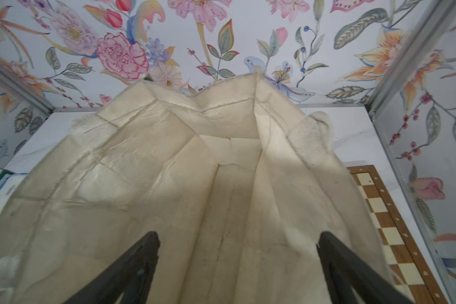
> From the fingertips, how far forward (along the gripper axis) is the wooden chessboard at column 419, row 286?
A) 77.8 cm
B) 18.0 cm
C) 8.7 cm
D) 37.4 cm
C
> lateral offset of the wooden chessboard from the gripper fingers?
A) left 28.3 cm
B) right 28.3 cm
B
> up/down in my cam frame to face the wooden chessboard
A) up
B) down
B
